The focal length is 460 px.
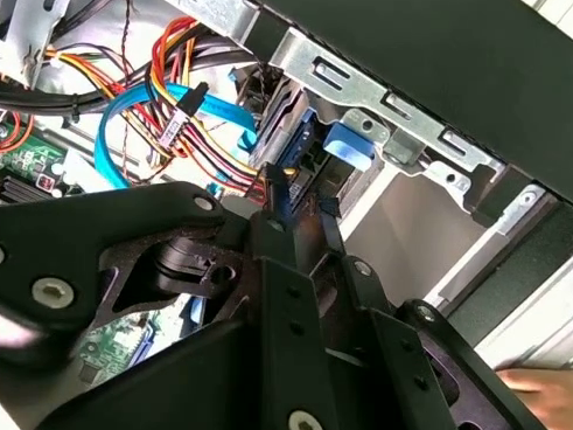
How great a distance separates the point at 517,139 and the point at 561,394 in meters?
0.345

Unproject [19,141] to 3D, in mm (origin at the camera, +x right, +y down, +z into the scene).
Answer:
(-171, -47, 286)

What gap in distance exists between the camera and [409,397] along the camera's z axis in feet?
0.259

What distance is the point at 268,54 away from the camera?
0.454ft

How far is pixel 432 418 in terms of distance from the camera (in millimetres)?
77

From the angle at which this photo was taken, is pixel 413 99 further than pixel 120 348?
No

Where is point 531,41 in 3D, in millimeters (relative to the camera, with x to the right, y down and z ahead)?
(68, -48, 133)

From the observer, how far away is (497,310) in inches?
6.80

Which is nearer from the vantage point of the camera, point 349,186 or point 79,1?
point 349,186

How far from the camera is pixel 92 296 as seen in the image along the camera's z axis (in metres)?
0.069

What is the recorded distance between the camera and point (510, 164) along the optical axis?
0.496 feet

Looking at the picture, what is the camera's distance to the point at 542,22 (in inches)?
5.18

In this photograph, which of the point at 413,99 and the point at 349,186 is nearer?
the point at 413,99

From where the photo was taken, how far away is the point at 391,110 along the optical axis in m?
0.146

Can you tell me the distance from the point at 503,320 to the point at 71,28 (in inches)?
11.16

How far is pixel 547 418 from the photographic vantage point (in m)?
0.386

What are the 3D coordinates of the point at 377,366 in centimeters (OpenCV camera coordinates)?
(1.7, 2.9, 8.9)

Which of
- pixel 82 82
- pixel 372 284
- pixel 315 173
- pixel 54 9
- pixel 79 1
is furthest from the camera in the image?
pixel 82 82

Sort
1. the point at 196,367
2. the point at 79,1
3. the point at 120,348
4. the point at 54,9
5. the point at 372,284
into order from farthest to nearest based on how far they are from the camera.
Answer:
1. the point at 120,348
2. the point at 79,1
3. the point at 54,9
4. the point at 372,284
5. the point at 196,367

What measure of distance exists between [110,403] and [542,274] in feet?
0.509

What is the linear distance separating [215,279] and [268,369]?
45 mm

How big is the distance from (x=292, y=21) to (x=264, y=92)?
0.141m

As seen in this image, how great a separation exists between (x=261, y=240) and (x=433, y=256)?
0.421 feet
